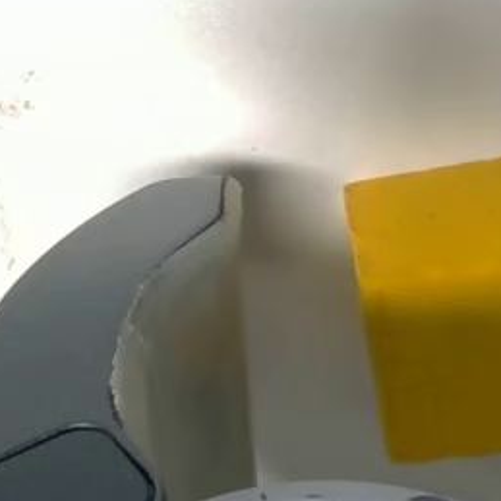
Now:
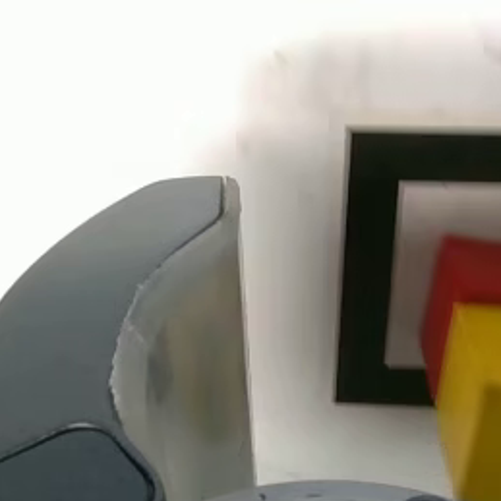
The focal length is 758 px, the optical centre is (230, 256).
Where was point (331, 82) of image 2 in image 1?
out of view
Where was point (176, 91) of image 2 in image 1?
out of view
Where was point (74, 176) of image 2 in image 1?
out of view
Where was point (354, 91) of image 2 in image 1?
out of view
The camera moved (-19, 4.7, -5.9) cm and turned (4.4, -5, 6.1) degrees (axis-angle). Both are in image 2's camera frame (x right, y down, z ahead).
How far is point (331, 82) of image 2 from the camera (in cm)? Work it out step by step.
In image 1: out of view, so can't triangulate
Depth by eye ≈ 23.4 cm
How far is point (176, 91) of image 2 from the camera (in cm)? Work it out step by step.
In image 1: out of view, so can't triangulate
Depth by eye ≈ 24.0 cm
